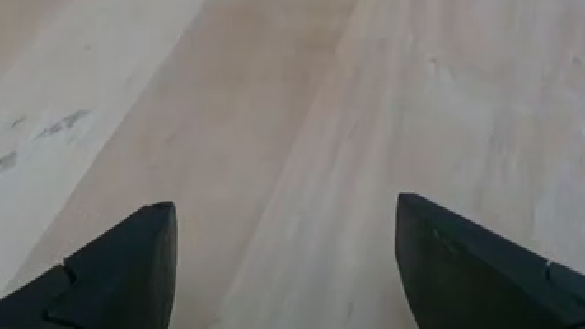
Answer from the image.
**What's the camera's distance to the surface at (89, 38)? (in millimetres) Leave out the unit.**
160

**need distance the surface at (508, 112) to the surface at (376, 55)
(in millimetres) Leave out the unit.**
38

**So how far away from us is the surface at (251, 148) in this picture? (in millimetres) Leave out the unit.**
136

**How much farther away does the surface at (376, 55) sit than the surface at (140, 316)? (in millimetres) Leave out the unit.**
76

**Looking at this photo, is the surface at (528, 7) farther from the camera than the surface at (440, 175)? Write 1 for yes and 0 for no.**
1

**If you measured straight from the surface at (251, 148) to the surface at (140, 316) with a ruler, what would you get? (in millimetres) Leave out the unit.**
64

